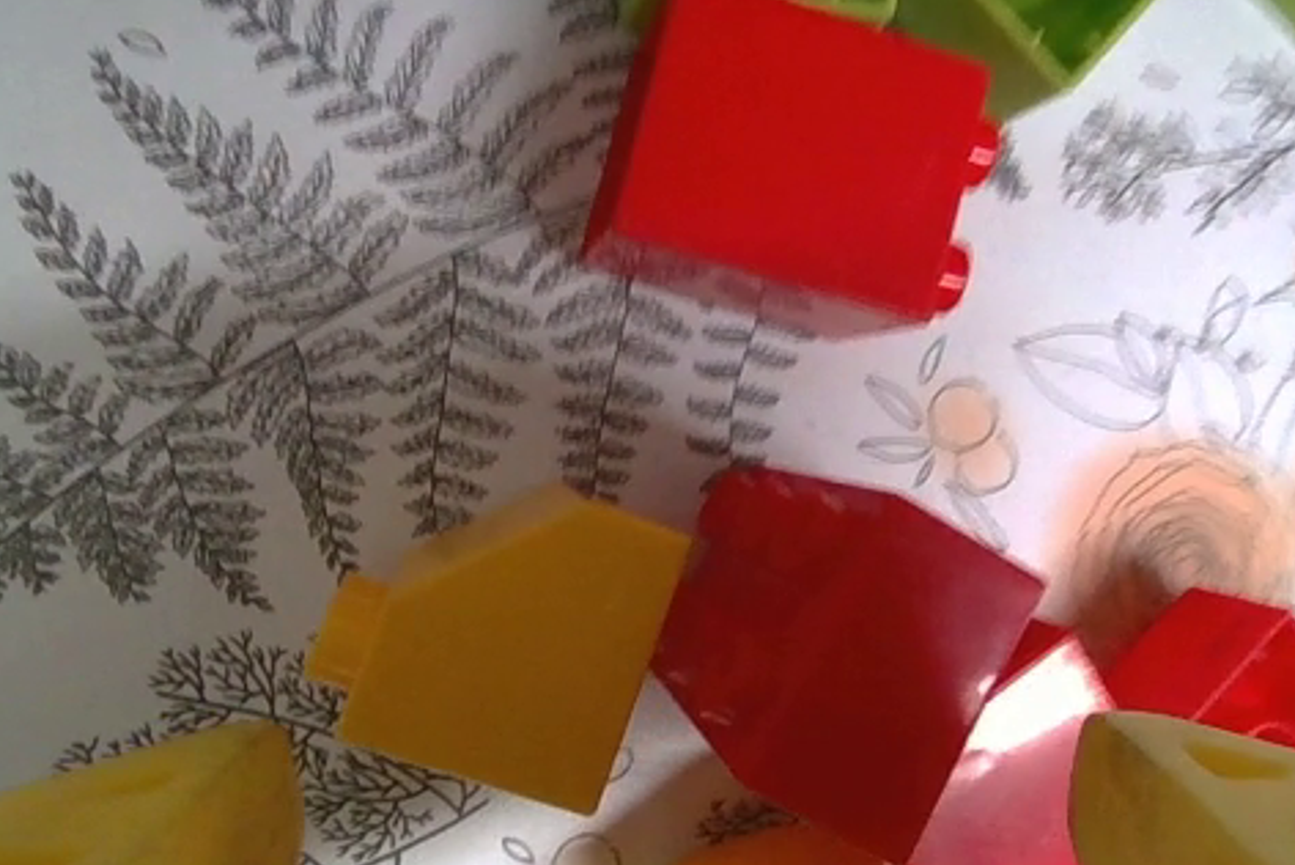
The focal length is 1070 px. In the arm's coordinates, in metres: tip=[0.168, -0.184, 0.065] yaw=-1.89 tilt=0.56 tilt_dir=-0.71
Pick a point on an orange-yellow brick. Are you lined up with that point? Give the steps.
Orange-yellow brick: at (506, 635)
Spot straight below the gripper: (638, 709)
Error right in the image ≈ -0.013 m
Error up in the image ≈ 0.008 m
Image right, in the arm's axes = (cos(yaw), sin(yaw)) = (cos(-1.89), sin(-1.89)) = (-0.314, -0.949)
Image up, in the arm's axes = (-sin(yaw), cos(yaw)) = (0.949, -0.314)
Move = error right × image right + error up × image up = -0.013 × (-0.314, -0.949) + 0.008 × (0.949, -0.314) = (0.012, 0.010) m
Target = tip + move = (0.168, -0.184) + (0.012, 0.010) = (0.180, -0.174) m
Distance to move = √(0.012² + 0.010²) = 0.016 m
Lined up (within 0.02 m)? 0.016 < 0.02, so yes
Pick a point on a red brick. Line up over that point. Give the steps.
Red brick: at (791, 138)
Spot straight below the gripper: (638, 709)
Error right in the image ≈ 0.018 m
Error up in the image ≈ 0.062 m
Image right, in the arm's axes = (cos(yaw), sin(yaw)) = (cos(-1.89), sin(-1.89)) = (-0.314, -0.949)
Image up, in the arm's axes = (-sin(yaw), cos(yaw)) = (0.949, -0.314)
Move = error right × image right + error up × image up = 0.018 × (-0.314, -0.949) + 0.062 × (0.949, -0.314) = (0.053, -0.037) m
Target = tip + move = (0.168, -0.184) + (0.053, -0.037) = (0.221, -0.221) m
Distance to move = √(0.053² + (-0.037)²) = 0.065 m
Lined up before moving (within 0.02 m)? 0.065 ≥ 0.02, so no
